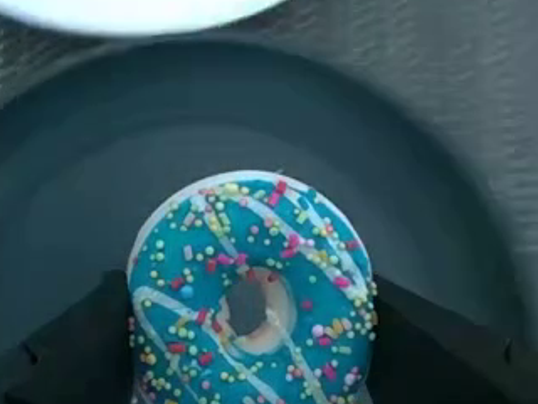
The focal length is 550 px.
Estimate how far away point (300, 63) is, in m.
0.169
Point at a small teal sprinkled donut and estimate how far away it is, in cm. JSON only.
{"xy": [253, 312], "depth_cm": 9.3}
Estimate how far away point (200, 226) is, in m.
0.091
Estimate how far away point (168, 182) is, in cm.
17.1
